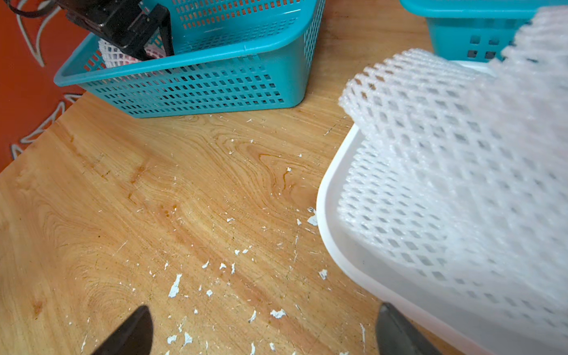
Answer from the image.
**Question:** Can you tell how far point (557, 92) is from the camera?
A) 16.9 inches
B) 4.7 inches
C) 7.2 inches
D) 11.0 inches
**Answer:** B)

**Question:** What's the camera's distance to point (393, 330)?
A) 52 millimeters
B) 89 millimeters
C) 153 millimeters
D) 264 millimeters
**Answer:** B)

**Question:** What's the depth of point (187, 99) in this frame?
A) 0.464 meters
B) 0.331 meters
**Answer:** B)

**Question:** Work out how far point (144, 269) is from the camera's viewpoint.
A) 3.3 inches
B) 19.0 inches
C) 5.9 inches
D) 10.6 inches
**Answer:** D)

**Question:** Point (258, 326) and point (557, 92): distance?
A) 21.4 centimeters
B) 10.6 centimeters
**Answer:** A)

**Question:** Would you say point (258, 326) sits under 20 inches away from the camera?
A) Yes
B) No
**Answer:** A)

